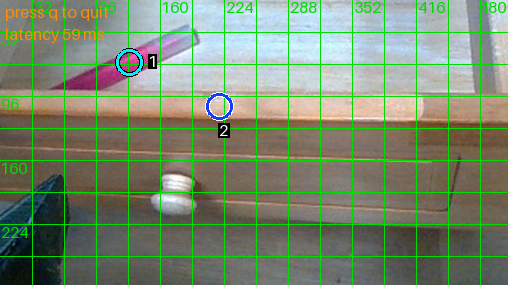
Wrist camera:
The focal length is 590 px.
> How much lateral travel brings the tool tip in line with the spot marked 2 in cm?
2.1 cm left
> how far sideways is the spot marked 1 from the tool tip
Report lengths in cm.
9.2 cm left
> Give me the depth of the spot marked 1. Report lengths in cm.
41.0 cm
